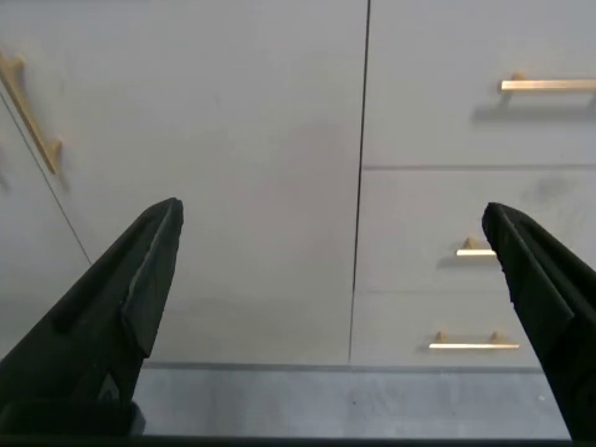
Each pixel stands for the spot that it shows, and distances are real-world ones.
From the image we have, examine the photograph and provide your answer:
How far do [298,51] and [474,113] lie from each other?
0.643 feet

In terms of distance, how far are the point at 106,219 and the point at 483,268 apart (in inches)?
20.97

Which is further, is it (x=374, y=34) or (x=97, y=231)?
(x=97, y=231)

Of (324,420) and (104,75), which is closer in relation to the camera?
(104,75)

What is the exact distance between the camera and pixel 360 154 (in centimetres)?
46.7

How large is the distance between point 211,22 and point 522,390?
33.38 inches

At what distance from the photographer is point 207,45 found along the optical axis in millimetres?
393

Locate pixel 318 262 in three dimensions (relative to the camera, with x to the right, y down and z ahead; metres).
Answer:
(0.029, 0.056, 0.577)

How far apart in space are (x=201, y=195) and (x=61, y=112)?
0.179 m

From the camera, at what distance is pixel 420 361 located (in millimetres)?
734

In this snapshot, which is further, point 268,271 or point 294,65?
point 268,271

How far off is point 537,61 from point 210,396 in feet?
2.576

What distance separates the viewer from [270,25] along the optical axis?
37.7cm

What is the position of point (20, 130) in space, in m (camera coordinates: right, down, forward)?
(-0.326, -0.109, 0.480)

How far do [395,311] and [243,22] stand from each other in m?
0.465

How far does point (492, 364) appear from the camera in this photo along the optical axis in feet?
2.415

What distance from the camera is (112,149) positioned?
1.582ft

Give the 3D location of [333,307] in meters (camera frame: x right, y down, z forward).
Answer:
(0.056, 0.133, 0.642)

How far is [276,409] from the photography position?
2.628 feet

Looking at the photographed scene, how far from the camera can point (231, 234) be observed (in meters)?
0.555

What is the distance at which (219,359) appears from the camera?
0.773 meters
